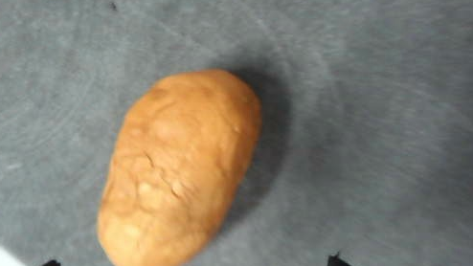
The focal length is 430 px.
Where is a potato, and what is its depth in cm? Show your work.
Pixel: (178, 172)
Edge pixels: (113, 151), (235, 192)
Size in the image = √((235 - 113)² + (192 - 151)²) = 129 px
Real size ≈ 5.0 cm
Depth = focal length × real size / size in the image = 430 × 5.0 / 129 = 16.7 cm
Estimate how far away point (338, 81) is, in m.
0.183
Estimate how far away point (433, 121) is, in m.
0.173
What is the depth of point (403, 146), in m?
0.176
